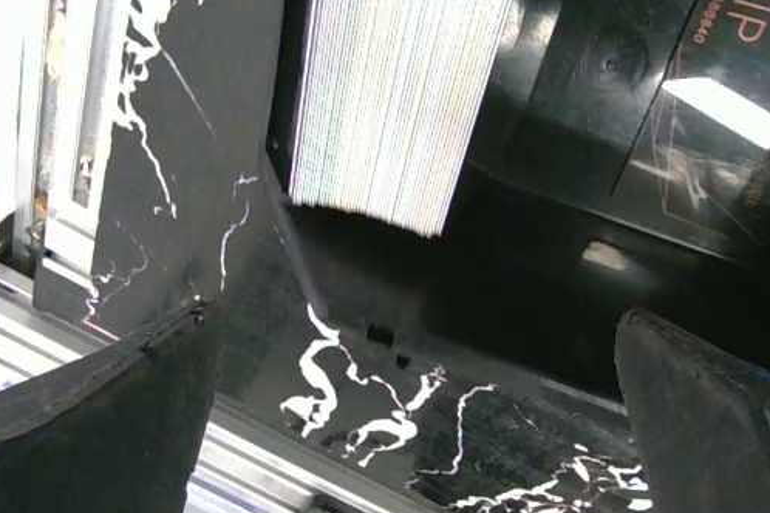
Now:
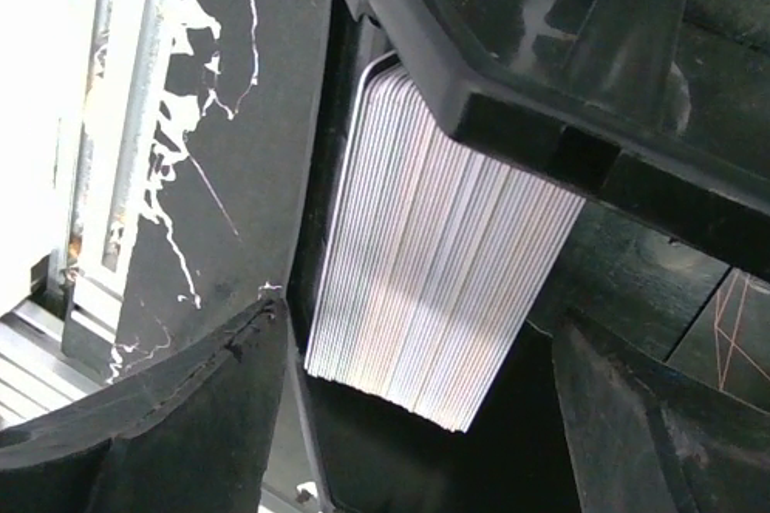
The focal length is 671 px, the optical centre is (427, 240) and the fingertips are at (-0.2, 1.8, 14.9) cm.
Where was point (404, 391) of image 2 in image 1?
[382, 202]
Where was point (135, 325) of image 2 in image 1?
[111, 249]
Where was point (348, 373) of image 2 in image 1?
[330, 194]
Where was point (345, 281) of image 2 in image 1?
[321, 99]
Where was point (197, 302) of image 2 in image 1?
[172, 211]
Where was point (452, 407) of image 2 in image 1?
[426, 210]
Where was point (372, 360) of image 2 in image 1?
[351, 176]
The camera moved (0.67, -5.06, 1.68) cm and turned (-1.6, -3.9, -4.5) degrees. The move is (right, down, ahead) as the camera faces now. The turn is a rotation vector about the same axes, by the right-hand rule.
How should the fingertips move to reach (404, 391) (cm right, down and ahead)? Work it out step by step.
In image 1: (382, 202)
Lens distortion: small
Without the rotation = (382, 202) rotated by (1.6, 3.9, 4.5) degrees = (432, 182)
Shift in y = 182 - 391 = -209 px
Pixels from centre = 182 - 240 = -58 px
Depth = (focal length * move down - pixels from centre * move ahead) / shift = (671 * (-5.06) - (-58) * 1.68) / (-209) = (-3395.26 - (-97.44)) / (-209) = -3297.82 / (-209) = 15.8 cm
Right of the camera = (x - centre x) * depth / focal length = (404 - 427) * 15.8 / 671 = -0.5 cm
Down from the camera = (y - centre y) * depth / focal length = (391 - 240) * 15.8 / 671 = 3.6 cm
From the fingertips = (right, down, depth) - fingertips = (-0.5, 3.6, 15.8) - (-0.2, 1.8, 14.9) = (-0.3, 1.8, 0.9) cm
Between the fingers? no
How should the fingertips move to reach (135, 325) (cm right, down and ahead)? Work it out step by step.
In image 1: (111, 249)
Lens distortion: small
Without the rotation = (111, 249) rotated by (1.6, 3.9, 4.5) degrees = (166, 208)
Shift in y = 208 - 325 = -117 px
Pixels from centre = 208 - 240 = -32 px
Depth = (focal length * move down - pixels from centre * move ahead) / shift = (671 * (-5.06) - (-32) * 1.68) / (-117) = (-3395.26 - (-53.76)) / (-117) = -3341.5 / (-117) = 28.6 cm
Right of the camera = (x - centre x) * depth / focal length = (135 - 427) * 28.6 / 671 = -12.4 cm
Down from the camera = (y - centre y) * depth / focal length = (325 - 240) * 28.6 / 671 = 3.6 cm
From the fingertips = (right, down, depth) - fingertips = (-12.4, 3.6, 28.6) - (-0.2, 1.8, 14.9) = (-12.2, 1.8, 13.7) cm
Between the fingers? no
